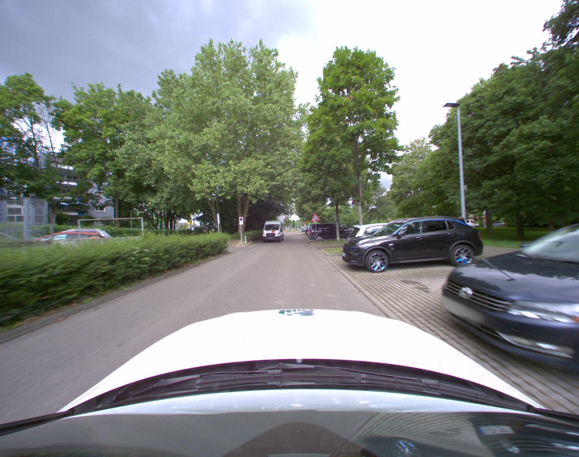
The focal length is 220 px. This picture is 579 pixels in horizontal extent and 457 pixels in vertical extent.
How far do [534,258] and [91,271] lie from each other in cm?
740

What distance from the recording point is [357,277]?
6308 mm

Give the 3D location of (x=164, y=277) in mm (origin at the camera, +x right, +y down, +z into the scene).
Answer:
(-4073, 1559, 6858)

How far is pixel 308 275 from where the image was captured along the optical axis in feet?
22.6

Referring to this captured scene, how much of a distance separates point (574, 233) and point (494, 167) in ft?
65.4

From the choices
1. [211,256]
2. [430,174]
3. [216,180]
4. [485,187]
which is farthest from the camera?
[430,174]

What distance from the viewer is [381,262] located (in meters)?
6.89

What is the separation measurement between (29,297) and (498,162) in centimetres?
2154

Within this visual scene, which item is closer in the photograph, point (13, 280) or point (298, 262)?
point (13, 280)

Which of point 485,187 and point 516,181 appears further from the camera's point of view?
point 485,187

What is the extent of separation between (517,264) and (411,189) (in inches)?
1537

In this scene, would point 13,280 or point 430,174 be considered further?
point 430,174

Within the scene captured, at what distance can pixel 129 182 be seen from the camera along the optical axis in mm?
26553

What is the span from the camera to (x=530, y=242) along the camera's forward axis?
3340mm

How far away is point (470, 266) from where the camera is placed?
3018 millimetres

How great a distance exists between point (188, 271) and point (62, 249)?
4.32 meters

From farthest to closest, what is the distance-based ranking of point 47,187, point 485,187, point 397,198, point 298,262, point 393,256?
point 397,198 > point 47,187 > point 485,187 > point 298,262 > point 393,256

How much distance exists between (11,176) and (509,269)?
3698cm

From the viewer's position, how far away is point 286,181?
65.3 feet

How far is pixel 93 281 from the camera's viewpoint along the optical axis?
15.1ft

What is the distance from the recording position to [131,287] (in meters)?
5.46

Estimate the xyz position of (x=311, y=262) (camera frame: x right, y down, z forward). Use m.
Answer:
(0.81, 1.54, 9.49)

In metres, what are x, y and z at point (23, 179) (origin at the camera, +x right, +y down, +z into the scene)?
(-29.84, -5.17, 23.94)
